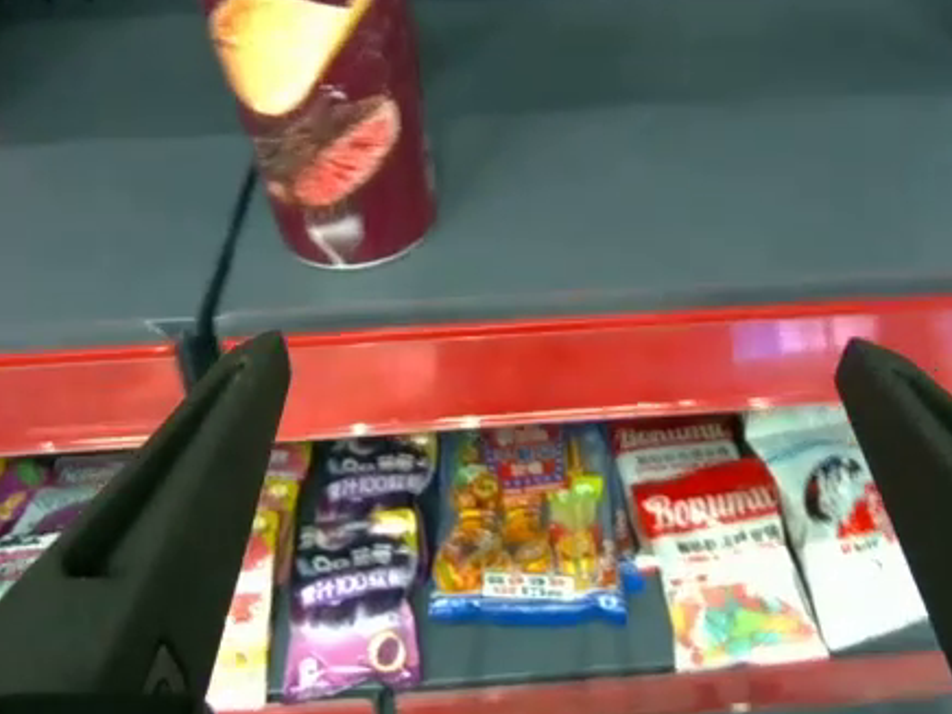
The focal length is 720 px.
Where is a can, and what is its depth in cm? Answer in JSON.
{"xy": [313, 42], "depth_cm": 21.2}
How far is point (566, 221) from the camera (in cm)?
29.0
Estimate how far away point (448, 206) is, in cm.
29.8
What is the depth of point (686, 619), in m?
0.588
